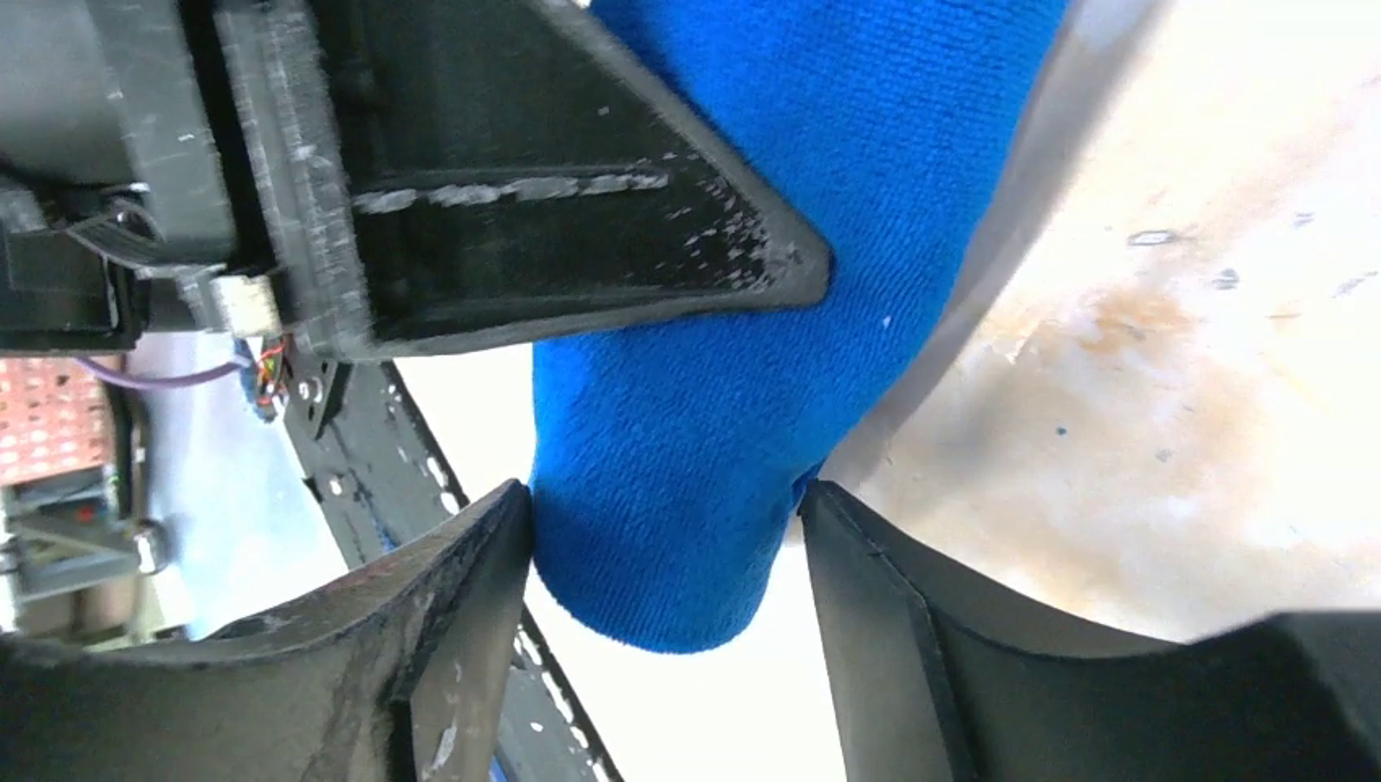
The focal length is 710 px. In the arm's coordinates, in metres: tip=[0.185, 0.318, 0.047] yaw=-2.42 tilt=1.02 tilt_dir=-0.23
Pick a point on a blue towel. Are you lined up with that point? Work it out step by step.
Blue towel: at (860, 93)
Going straight down, the gripper lands at: (672, 492)
Offset right in the picture ≈ 0.041 m
Offset up in the picture ≈ 0.073 m
Picture right, in the arm's axes = (cos(yaw), sin(yaw)) = (cos(-2.42), sin(-2.42)) = (-0.751, -0.661)
Picture up, in the arm's axes = (-sin(yaw), cos(yaw)) = (0.661, -0.751)
Move = offset right × picture right + offset up × picture up = 0.041 × (-0.751, -0.661) + 0.073 × (0.661, -0.751) = (0.017, -0.082) m
New position = tip + move = (0.185, 0.318) + (0.017, -0.082) = (0.202, 0.236) m
Distance to move = √(0.017² + (-0.082)²) = 0.084 m
Lined up (within 0.02 m)? 0.084 ≥ 0.02, so no
